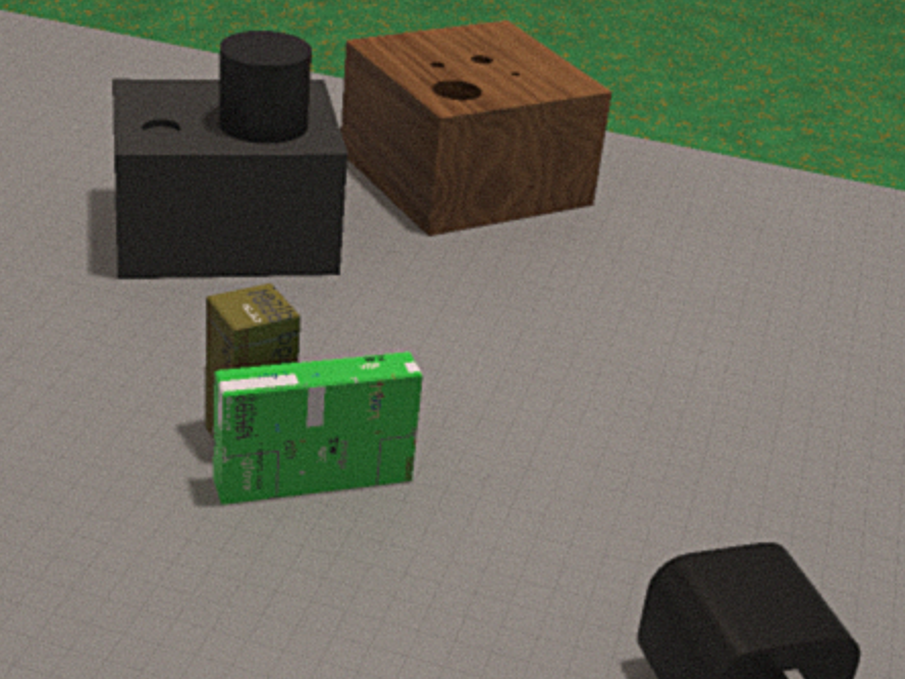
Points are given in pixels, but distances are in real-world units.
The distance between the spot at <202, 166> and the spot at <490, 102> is 13.3 cm.
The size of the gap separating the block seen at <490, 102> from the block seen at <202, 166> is 2.8 cm.
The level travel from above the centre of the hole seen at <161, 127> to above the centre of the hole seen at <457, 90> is 13.3 cm.
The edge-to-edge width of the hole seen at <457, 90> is 2.2 cm.
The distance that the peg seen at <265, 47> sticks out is 3.3 cm.
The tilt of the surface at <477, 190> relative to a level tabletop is 90°.
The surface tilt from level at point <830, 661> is 90°.
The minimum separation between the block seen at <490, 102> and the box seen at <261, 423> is 16.1 cm.
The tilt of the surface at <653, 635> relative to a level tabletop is 90°.
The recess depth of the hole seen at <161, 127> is 0.3 cm.
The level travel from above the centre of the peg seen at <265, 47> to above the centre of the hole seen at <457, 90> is 9.3 cm.
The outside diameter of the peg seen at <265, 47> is 3.6 cm.
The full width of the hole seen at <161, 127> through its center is 1.5 cm.
